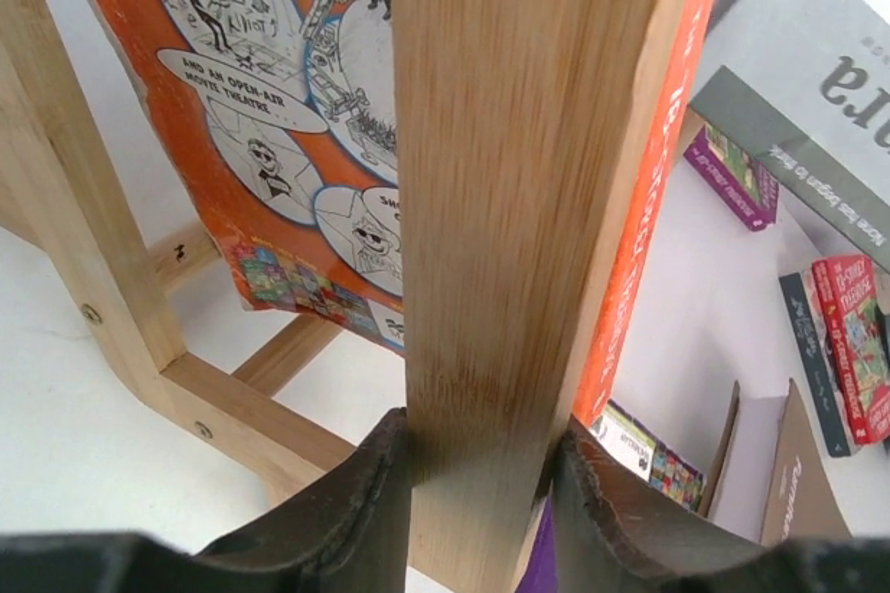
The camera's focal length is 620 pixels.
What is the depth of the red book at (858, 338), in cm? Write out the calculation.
Actual span ≈ 19.9 cm
Edge pixels: (840, 256), (882, 439)
Apparent span = √((882 - 840)² + (439 - 256)²) = 188 px
Distance from the camera = focal length × actual span / apparent span = 620 × 19.9 / 188 = 65.6 cm
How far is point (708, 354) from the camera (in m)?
0.506
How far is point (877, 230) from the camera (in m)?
0.244
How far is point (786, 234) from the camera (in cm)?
68.1
